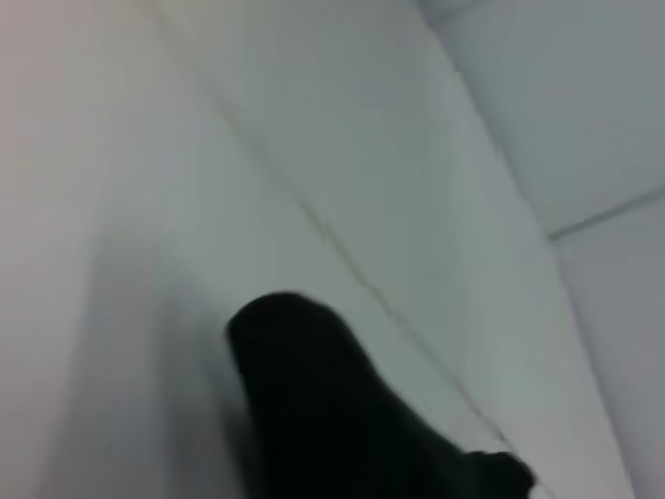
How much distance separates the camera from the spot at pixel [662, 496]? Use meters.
0.853 meters.
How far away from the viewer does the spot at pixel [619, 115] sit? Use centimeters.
97.2 centimeters.
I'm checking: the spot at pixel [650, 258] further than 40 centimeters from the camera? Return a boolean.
True
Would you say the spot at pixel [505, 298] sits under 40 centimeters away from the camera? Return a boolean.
False
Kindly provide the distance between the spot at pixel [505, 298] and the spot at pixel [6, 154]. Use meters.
0.528 meters.
